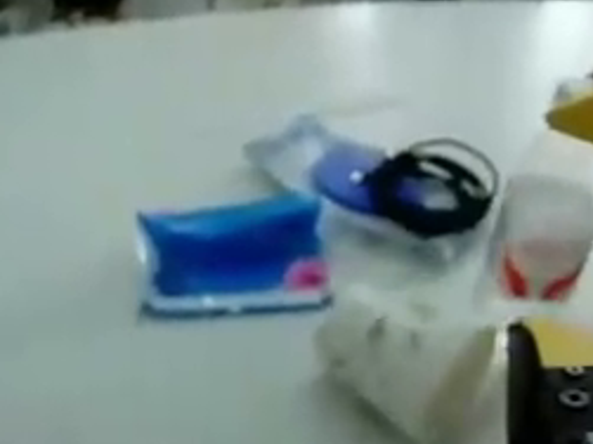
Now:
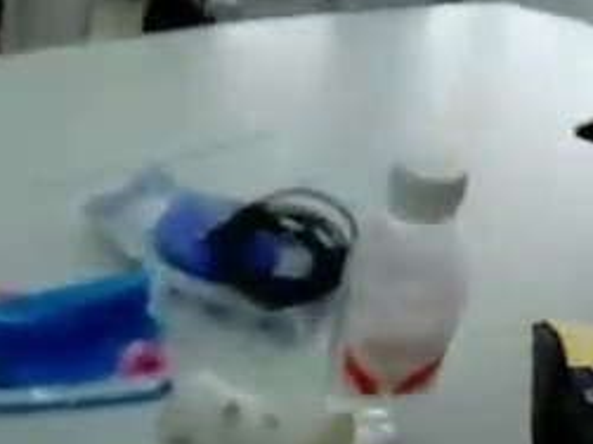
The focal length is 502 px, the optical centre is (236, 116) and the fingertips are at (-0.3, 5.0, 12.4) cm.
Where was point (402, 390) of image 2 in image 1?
[547, 296]
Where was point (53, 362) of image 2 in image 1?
[223, 272]
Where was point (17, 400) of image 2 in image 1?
[186, 306]
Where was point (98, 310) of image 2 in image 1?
[271, 226]
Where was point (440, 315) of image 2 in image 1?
[581, 235]
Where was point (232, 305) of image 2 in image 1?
[387, 233]
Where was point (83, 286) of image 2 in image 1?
[256, 206]
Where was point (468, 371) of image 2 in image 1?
[590, 306]
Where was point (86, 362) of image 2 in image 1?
[255, 273]
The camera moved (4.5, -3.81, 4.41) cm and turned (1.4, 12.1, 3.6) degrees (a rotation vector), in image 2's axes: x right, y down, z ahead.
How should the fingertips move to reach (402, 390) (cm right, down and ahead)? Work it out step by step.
Same point in image 1: (547, 296)
Lens distortion: too large to triangulate
Estimated depth ≈ 19.9 cm
Right of the camera ≈ 7.7 cm
Down from the camera ≈ 12.8 cm
From the fingertips = (right, down, depth) - fingertips = (7.7, 12.8, 19.9) - (-0.3, 5.0, 12.4) = (8.0, 7.8, 7.5) cm
Between the fingers? no
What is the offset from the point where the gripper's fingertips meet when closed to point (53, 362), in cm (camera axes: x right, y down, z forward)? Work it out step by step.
Same point in image 1: (223, 272)
Lens distortion: too large to triangulate
Estimated depth ≈ 27.6 cm
Right of the camera ≈ -11.7 cm
Down from the camera ≈ 15.7 cm
From the fingertips = (right, down, depth) - fingertips = (-11.7, 15.7, 27.6) - (-0.3, 5.0, 12.4) = (-11.4, 10.7, 15.2) cm
Between the fingers? no
